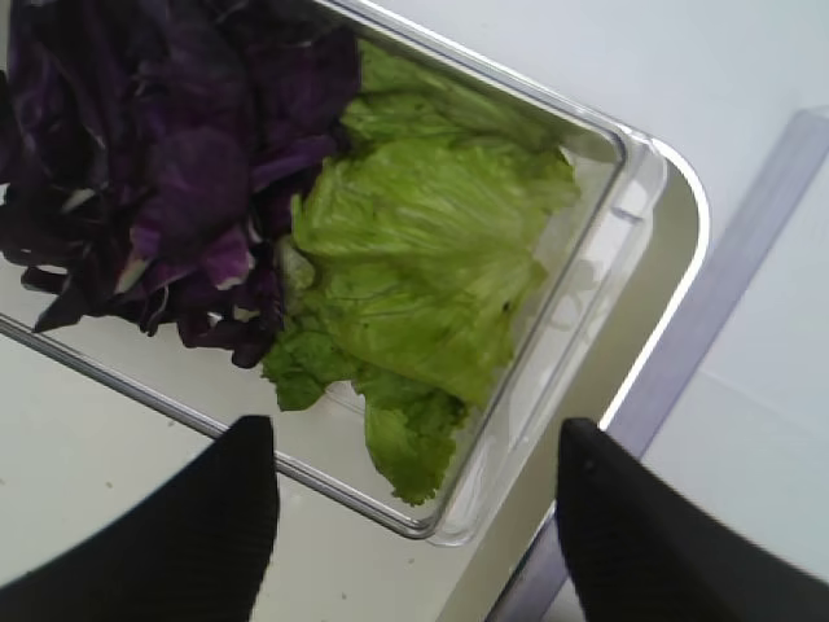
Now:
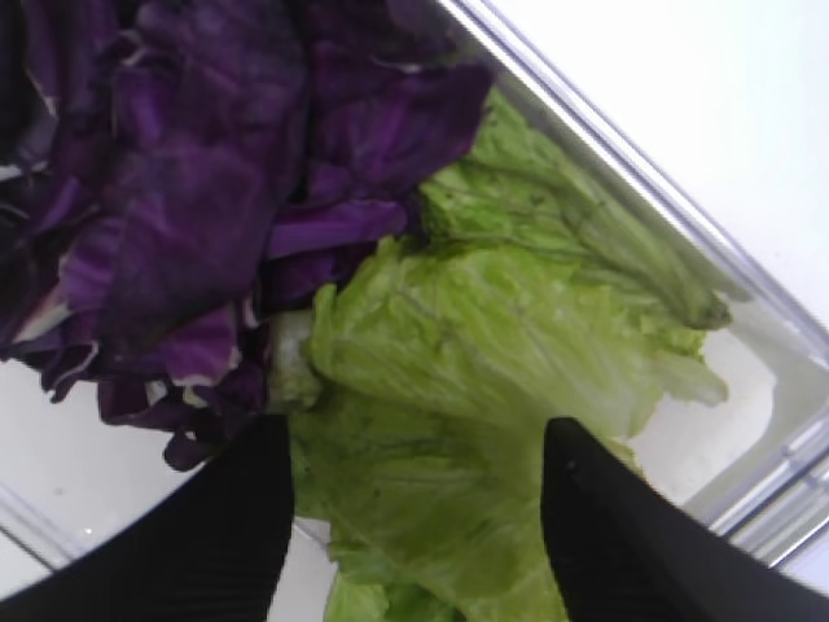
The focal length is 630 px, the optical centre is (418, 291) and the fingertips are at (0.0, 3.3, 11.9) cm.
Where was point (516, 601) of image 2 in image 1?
[482, 370]
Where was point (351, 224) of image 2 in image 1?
[301, 155]
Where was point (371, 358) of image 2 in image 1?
[334, 234]
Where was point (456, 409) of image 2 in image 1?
[397, 249]
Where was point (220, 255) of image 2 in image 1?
[222, 194]
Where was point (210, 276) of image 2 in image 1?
[219, 209]
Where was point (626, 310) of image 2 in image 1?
[496, 158]
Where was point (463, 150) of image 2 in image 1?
[356, 86]
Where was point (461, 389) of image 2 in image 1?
[396, 235]
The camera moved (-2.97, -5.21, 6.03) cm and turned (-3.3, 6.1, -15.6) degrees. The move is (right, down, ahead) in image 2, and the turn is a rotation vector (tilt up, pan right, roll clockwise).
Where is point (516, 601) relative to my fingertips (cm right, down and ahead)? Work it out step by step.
Same point in image 1: (482, 370)
Lens distortion: small
With the camera's turn undone = (482, 370) rotated by (3.3, -6.1, 15.6) degrees = (397, 339)
Shift in y = 339 − 601 = -262 px
Pixels from centre = 339 − 291 = 48 px
Depth = (focal length × move down − pixels from centre × move ahead) ÷ shift = (630 × (-5.21) − 48 × 6.03) ÷ (-262) = (-3282.3 − 289.44) ÷ (-262) = -3571.74 ÷ (-262) = 13.6 cm
Right of the camera = (x − centre x) × depth ÷ focal length = (516 − 418) × 13.6 ÷ 630 = 2.1 cm
Down from the camera = (y − centre y) × depth ÷ focal length = (601 − 291) × 13.6 ÷ 630 = 6.7 cm
From the fingertips = (right, down, depth) − fingertips = (2.1, 6.7, 13.6) − (0.0, 3.3, 11.9) = (2.1, 3.4, 1.7) cm
Between the fingers? no
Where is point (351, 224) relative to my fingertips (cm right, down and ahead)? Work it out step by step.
Same point in image 1: (301, 155)
Lens distortion: small
With the camera's turn undone = (301, 155) rotated by (3.3, -6.1, 15.6) degrees = (276, 76)
Shift in y = 76 − 224 = -148 px
Pixels from centre = 76 − 291 = -215 px
Depth = (focal length × move down − pixels from centre × move ahead) ÷ shift = (630 × (-5.21) − (-215) × 6.03) ÷ (-148) = (-3282.3 − (-1296.45)) ÷ (-148) = -1985.85 ÷ (-148) = 13.4 cm
Right of the camera = (x − centre x) × depth ÷ focal length = (351 − 418) × 13.4 ÷ 630 = -1.4 cm
Down from the camera = (y − centre y) × depth ÷ focal length = (224 − 291) × 13.4 ÷ 630 = -1.4 cm
From the fingertips = (right, down, depth) − fingertips = (-1.4, -1.4, 13.4) − (0.0, 3.3, 11.9) = (-1.4, -4.7, 1.5) cm
Between the fingers? no
